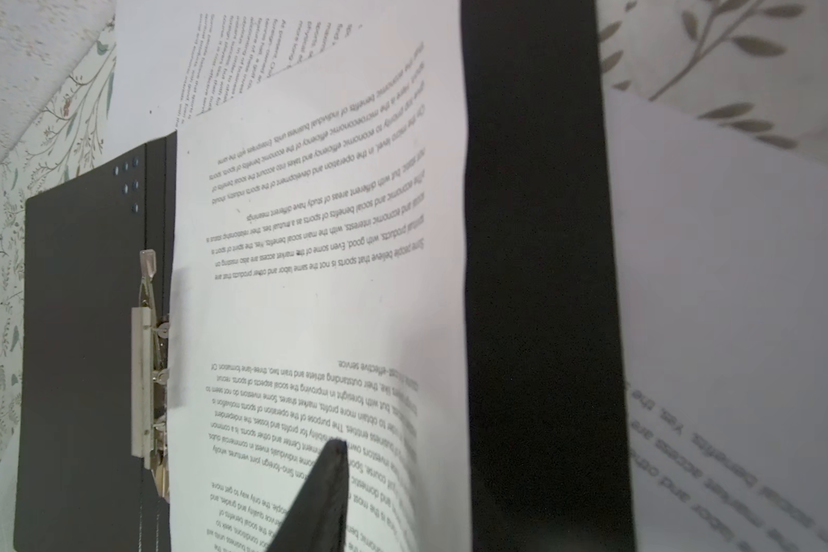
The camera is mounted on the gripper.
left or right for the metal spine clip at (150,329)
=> left
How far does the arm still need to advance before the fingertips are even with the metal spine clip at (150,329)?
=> 8.5 centimeters
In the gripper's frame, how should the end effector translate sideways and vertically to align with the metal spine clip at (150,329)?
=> left by 12.3 centimeters, down by 2.2 centimeters
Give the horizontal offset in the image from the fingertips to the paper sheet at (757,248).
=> right by 8.7 centimeters
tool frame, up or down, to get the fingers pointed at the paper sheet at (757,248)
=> up
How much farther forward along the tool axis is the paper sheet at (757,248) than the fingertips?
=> 1.2 centimeters
